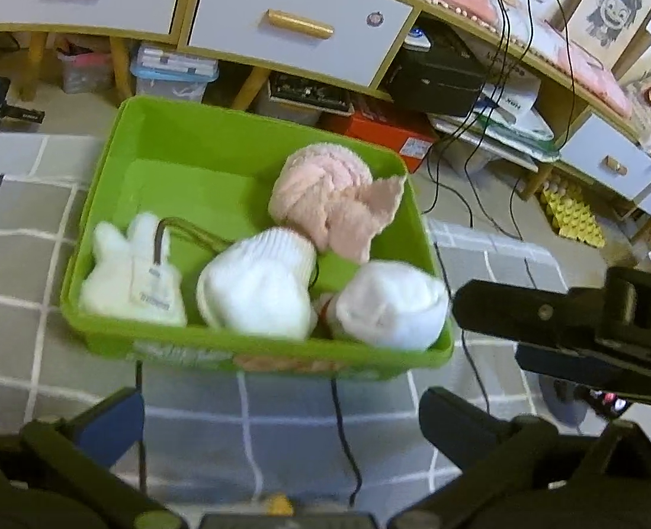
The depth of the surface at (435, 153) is 117.1 centimetres.
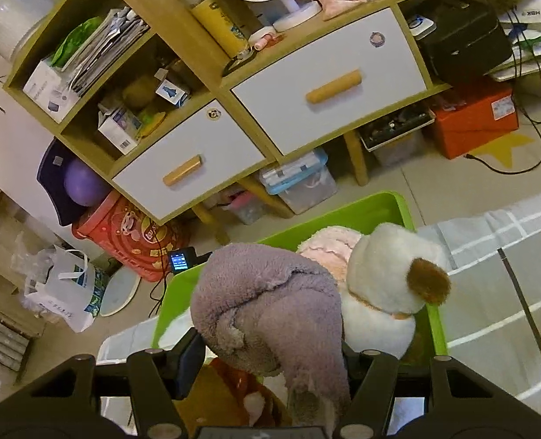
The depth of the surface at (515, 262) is 20.0 centimetres.
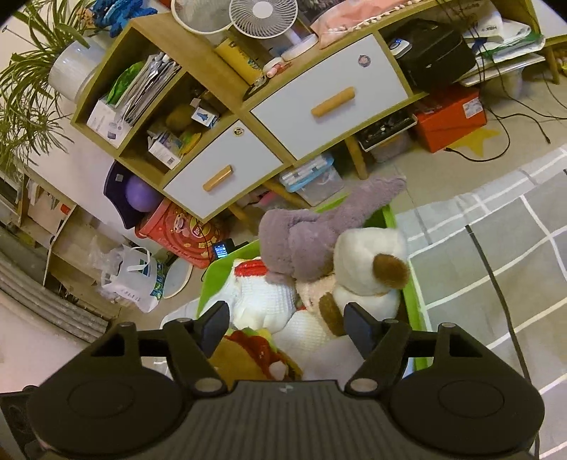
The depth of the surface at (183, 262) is 135.0 centimetres.
